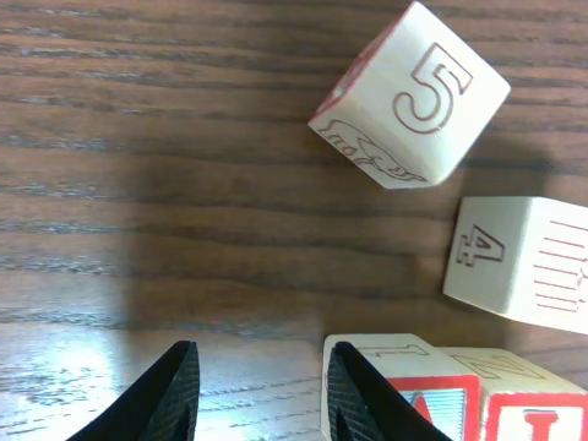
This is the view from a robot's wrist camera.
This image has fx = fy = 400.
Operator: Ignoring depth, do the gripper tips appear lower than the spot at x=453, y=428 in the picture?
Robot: No.
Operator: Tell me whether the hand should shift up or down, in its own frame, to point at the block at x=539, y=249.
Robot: Go up.
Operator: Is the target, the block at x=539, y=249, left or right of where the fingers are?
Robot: Right, judging by the image.
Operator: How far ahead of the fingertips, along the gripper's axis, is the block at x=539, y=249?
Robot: The block at x=539, y=249 is 0.010 m ahead.
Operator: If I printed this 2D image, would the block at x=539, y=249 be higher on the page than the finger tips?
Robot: Yes.
